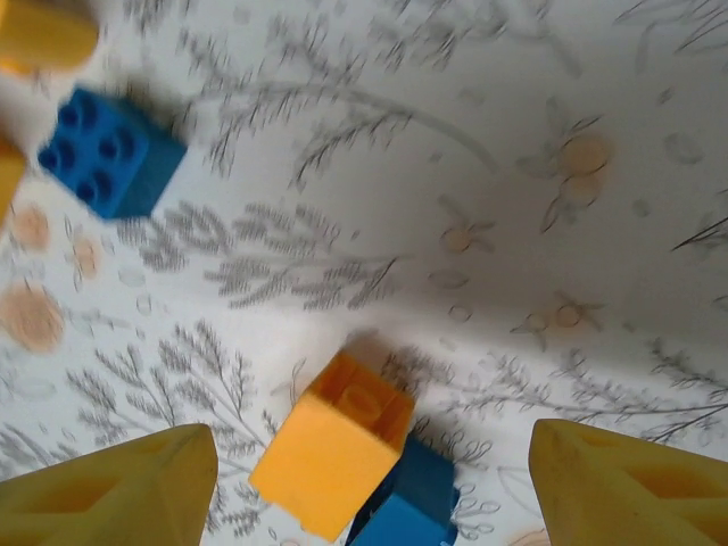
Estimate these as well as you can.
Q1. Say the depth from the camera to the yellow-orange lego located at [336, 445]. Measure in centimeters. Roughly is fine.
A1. 12 centimeters

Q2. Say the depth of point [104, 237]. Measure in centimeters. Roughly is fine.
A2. 17 centimeters

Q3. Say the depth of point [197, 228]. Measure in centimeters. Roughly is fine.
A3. 16 centimeters

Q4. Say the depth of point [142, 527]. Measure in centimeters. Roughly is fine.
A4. 7 centimeters

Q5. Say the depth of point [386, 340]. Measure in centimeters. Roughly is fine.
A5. 15 centimeters

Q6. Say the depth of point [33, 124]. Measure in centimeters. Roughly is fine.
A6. 16 centimeters

